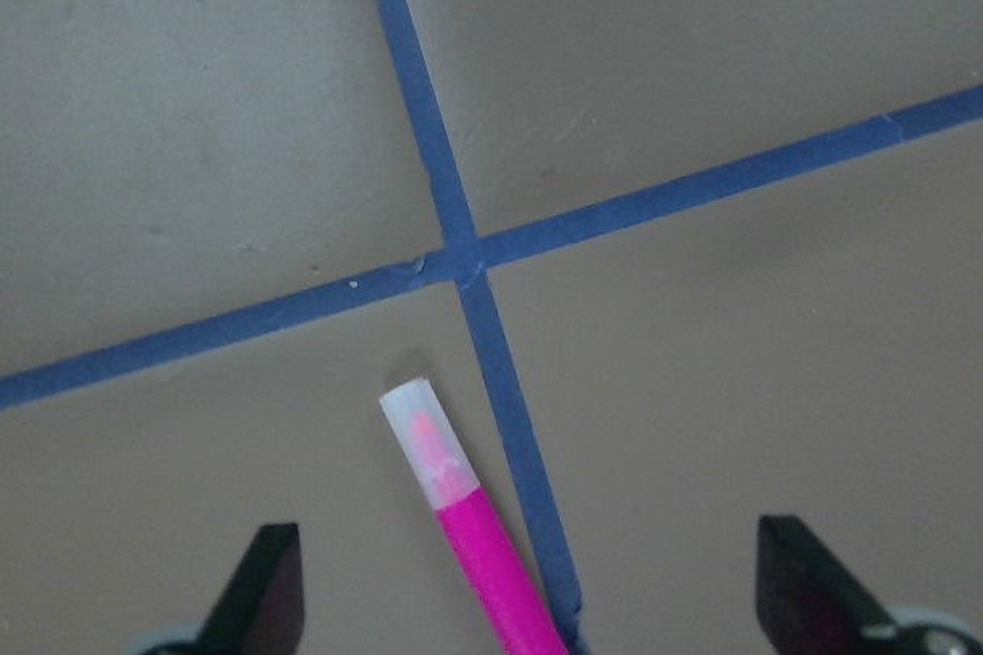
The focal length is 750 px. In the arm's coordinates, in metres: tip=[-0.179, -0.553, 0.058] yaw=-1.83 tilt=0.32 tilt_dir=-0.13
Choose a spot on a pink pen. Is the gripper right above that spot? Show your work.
Pink pen: pixel (489, 558)
Where the gripper would land: (520, 506)
Offset right in the image ≈ -0.008 m
Offset up in the image ≈ -0.012 m
Image right, in the arm's axes = (cos(yaw), sin(yaw)) = (cos(-1.83), sin(-1.83)) = (-0.256, -0.967)
Image up, in the arm's axes = (-sin(yaw), cos(yaw)) = (0.967, -0.256)
Move = offset right × image right + offset up × image up = -0.008 × (-0.256, -0.967) + (-0.012) × (0.967, -0.256) = (-0.010, 0.011) m
Target = tip + move = (-0.179, -0.553) + (-0.010, 0.011) = (-0.189, -0.542) m
Distance to move = √((-0.010)² + 0.011²) = 0.015 m
Lined up (within 0.02 m)? 0.015 < 0.02, so yes
